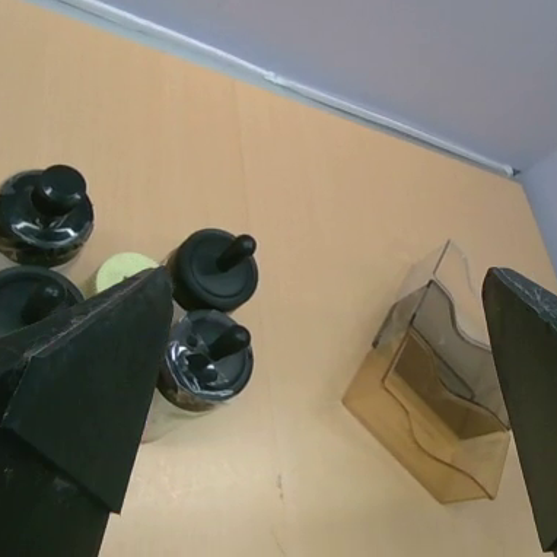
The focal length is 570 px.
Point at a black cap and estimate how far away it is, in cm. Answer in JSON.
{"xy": [215, 269], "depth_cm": 39.4}
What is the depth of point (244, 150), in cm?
62.2
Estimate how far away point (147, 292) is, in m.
0.13
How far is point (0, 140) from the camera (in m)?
0.45
